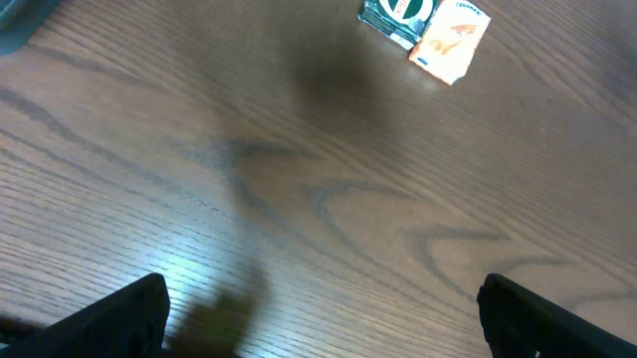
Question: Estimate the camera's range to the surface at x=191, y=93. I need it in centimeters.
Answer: The camera is 26.5 cm from the surface at x=191, y=93.

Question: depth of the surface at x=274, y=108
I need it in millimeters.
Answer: The camera is 282 mm from the surface at x=274, y=108.

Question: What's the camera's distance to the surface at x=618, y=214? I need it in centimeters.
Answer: Somewhere near 37.9 cm.

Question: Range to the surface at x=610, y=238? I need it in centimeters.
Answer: The camera is 37.4 cm from the surface at x=610, y=238.

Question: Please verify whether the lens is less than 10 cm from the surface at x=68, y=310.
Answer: No.

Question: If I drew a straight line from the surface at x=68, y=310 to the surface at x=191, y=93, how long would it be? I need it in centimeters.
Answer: Best guess: 18.7 cm.

